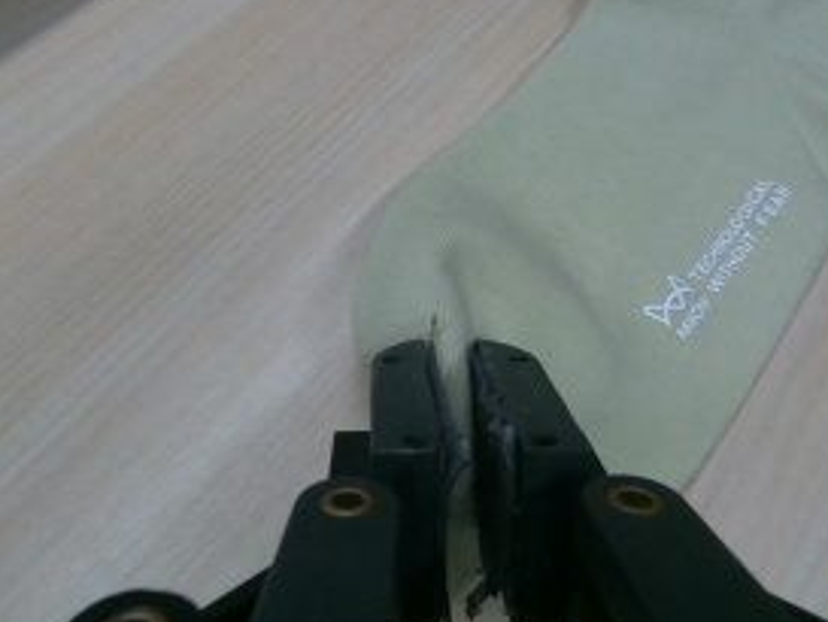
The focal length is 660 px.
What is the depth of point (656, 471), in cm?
10.7
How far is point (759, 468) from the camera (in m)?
0.127
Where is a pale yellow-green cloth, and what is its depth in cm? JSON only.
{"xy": [608, 235], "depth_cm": 13.6}
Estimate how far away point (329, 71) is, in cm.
16.3
